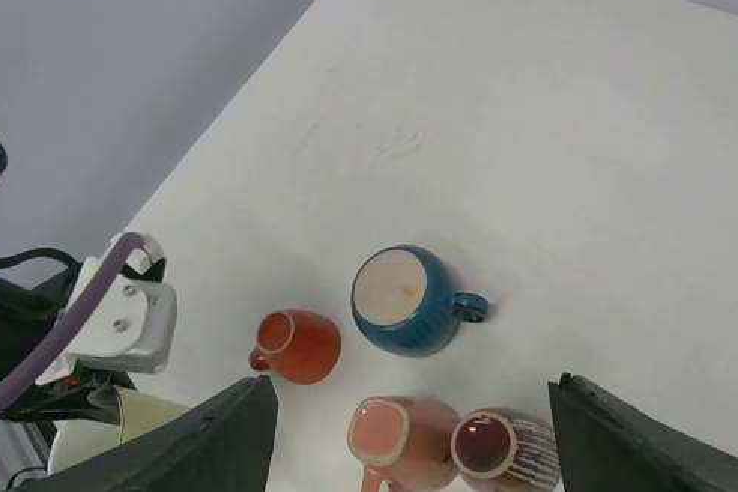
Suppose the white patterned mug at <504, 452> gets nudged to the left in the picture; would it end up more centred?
yes
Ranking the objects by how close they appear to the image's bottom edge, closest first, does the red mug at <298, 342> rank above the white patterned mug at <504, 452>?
no
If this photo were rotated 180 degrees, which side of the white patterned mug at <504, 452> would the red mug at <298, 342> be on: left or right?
right
